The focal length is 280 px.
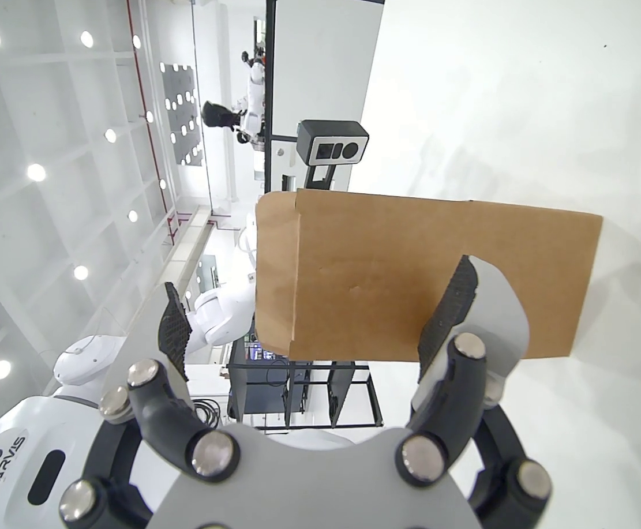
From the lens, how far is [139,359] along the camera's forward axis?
0.080 metres

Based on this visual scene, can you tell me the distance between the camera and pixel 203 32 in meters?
4.679

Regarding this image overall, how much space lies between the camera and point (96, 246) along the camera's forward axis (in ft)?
14.070

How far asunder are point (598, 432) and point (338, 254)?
0.539 feet

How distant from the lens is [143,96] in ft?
16.065

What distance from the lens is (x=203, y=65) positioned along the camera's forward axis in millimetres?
4921

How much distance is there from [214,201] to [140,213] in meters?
1.377

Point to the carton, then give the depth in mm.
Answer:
(382,261), 123 mm

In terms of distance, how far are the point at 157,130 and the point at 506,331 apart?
21.552 feet

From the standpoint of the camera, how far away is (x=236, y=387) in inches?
58.99

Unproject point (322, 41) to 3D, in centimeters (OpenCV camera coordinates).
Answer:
(0.3, -58.1, 70.0)

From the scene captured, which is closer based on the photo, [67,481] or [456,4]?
[456,4]

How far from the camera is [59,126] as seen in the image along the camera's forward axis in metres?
3.484

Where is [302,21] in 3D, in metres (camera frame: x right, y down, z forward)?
(-0.049, -0.613, 0.671)

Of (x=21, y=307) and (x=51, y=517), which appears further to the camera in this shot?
(x=21, y=307)

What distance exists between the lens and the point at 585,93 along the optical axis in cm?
14.1

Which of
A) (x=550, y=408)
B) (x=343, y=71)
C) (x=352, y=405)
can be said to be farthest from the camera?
(x=352, y=405)

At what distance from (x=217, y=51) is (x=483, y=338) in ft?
21.050
